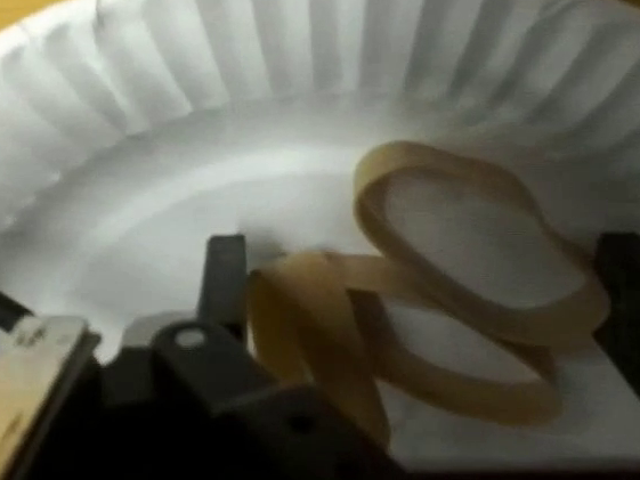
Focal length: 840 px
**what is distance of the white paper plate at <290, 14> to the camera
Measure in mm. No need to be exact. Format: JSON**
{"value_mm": 130}

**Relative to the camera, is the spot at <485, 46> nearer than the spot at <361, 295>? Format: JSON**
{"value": true}

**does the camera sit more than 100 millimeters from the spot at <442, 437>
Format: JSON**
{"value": true}

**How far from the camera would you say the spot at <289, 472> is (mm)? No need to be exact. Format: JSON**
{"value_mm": 88}

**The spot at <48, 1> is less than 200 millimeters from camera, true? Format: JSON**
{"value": true}

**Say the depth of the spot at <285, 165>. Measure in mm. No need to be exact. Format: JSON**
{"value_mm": 154}

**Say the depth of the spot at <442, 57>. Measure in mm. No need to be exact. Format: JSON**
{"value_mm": 133}

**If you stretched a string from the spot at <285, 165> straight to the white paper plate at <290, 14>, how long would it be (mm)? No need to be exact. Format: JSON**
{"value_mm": 33}

